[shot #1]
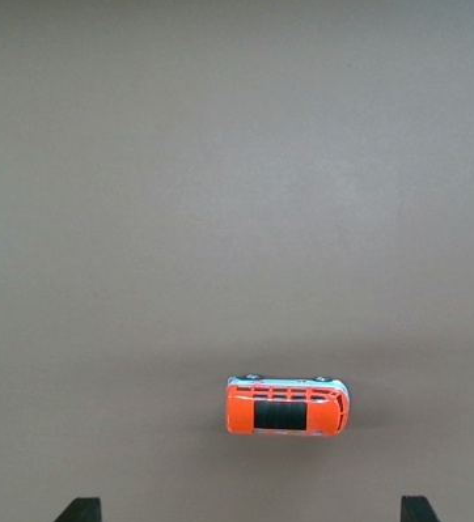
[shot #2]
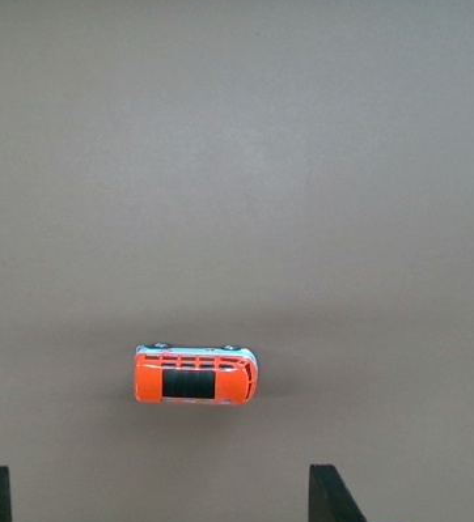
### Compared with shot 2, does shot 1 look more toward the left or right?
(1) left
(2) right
1

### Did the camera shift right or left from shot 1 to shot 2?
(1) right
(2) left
1

